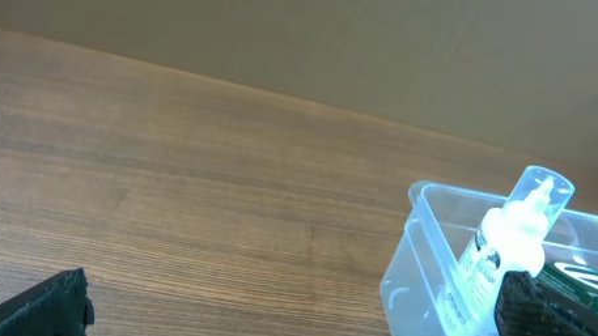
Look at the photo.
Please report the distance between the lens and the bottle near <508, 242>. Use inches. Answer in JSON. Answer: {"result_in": 10.7}
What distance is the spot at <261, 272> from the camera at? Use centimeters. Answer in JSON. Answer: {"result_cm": 33.1}
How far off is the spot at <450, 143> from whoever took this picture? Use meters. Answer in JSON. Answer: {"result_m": 0.645}
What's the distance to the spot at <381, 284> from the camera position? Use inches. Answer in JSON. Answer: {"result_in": 13.7}
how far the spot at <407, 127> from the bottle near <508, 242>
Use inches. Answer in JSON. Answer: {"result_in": 15.4}
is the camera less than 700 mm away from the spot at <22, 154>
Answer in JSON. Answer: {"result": true}
